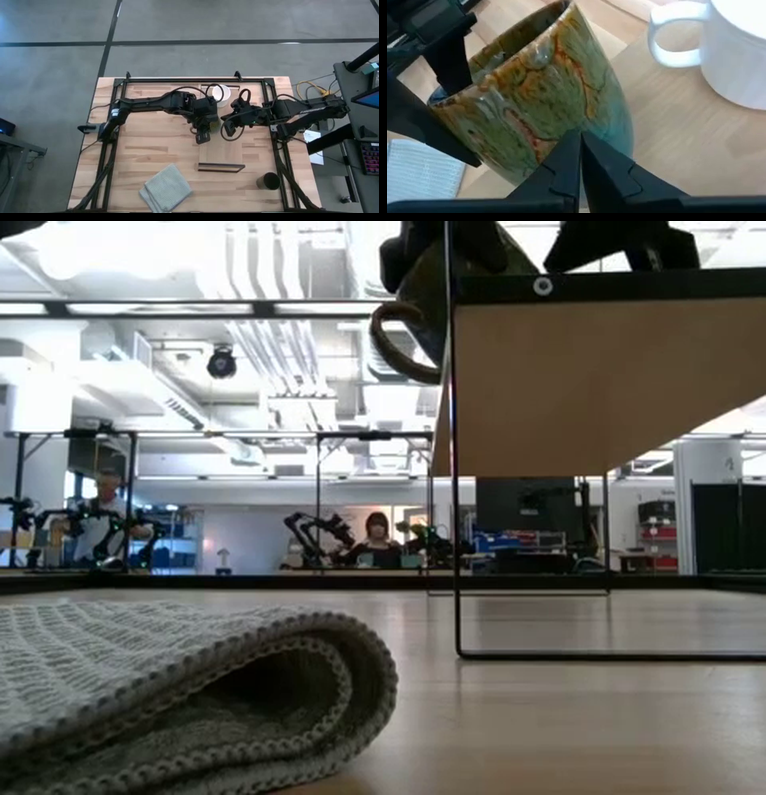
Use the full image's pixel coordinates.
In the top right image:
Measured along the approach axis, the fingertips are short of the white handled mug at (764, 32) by 0.033 m.
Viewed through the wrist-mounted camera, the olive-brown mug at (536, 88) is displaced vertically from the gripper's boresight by 0.024 m up.
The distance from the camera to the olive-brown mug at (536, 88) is 0.098 m.
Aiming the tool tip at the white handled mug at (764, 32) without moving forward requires 0.088 m to the right and 0.041 m up.
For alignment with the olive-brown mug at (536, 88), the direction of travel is left.
